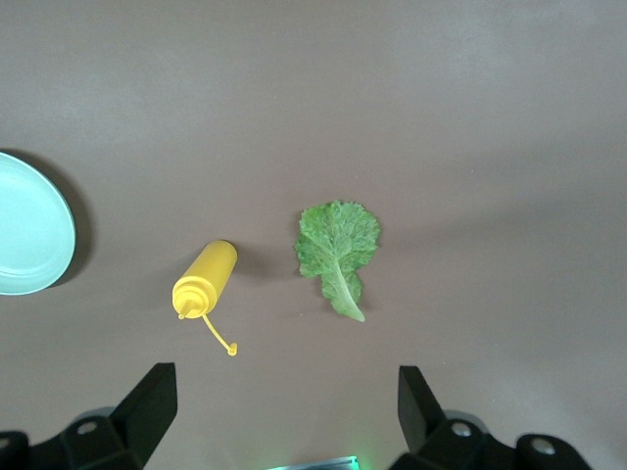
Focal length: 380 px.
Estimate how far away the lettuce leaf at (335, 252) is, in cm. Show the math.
True size: about 13.7 cm
Endpoints: (327, 297), (344, 202)
Apparent size = sqrt((344 - 327)^2 + (297 - 202)^2) = 97 px
Distance = focal length * true size / apparent size = 380 * 13.7 / 97 = 53.7 cm
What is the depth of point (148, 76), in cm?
46.4
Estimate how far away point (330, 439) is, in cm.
63.9
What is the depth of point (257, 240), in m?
0.530
